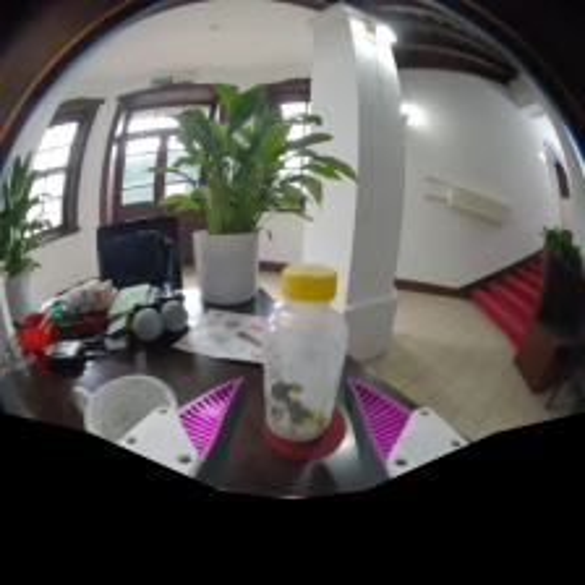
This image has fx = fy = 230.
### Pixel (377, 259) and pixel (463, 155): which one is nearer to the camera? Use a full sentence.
Depth-wise, of pixel (377, 259) and pixel (463, 155), the nearer is pixel (377, 259).

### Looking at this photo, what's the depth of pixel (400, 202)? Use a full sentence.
As far as I can tell, pixel (400, 202) is 1.16 metres from the camera.

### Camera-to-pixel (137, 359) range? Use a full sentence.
Pixel (137, 359) lies at roughly 0.29 metres from the camera.

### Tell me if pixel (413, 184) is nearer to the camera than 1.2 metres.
no

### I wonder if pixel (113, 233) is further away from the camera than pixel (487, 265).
no

